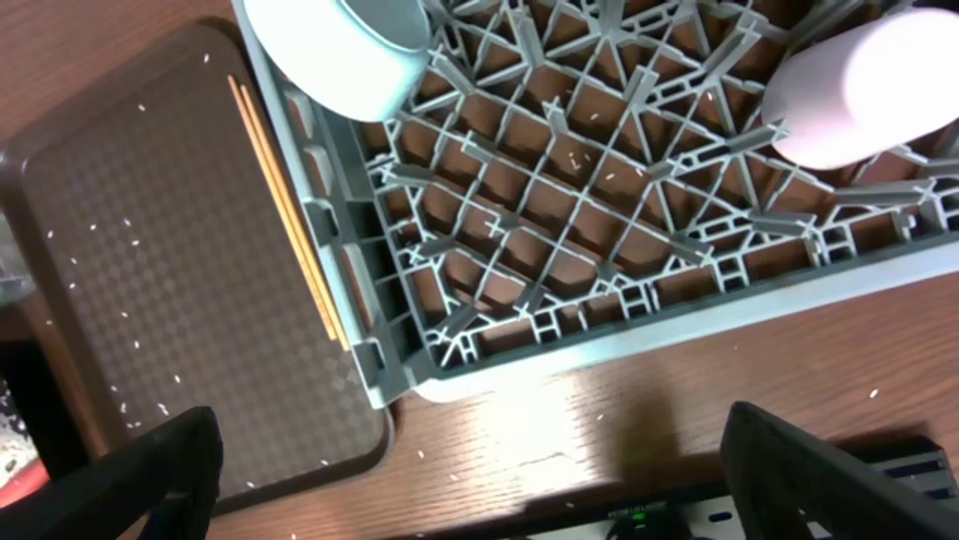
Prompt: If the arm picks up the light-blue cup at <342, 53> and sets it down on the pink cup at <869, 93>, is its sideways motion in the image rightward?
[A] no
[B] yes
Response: B

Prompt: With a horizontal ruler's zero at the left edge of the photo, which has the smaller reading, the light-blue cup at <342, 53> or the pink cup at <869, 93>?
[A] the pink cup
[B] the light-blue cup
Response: B

